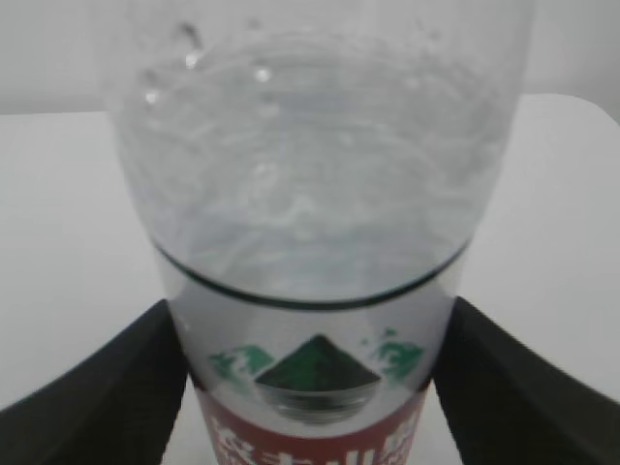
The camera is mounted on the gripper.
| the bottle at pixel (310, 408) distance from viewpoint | 3.3 in. |
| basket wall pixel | Not found. |
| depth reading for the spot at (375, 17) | 14.6 in. |
